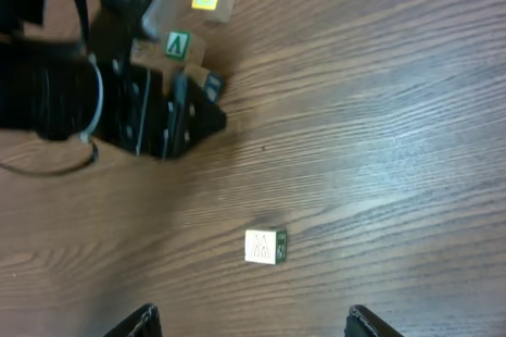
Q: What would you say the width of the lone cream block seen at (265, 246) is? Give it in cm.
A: Close to 4.1 centimeters.
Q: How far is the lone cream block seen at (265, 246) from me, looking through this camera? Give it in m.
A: Roughly 0.323 meters from the viewpoint.
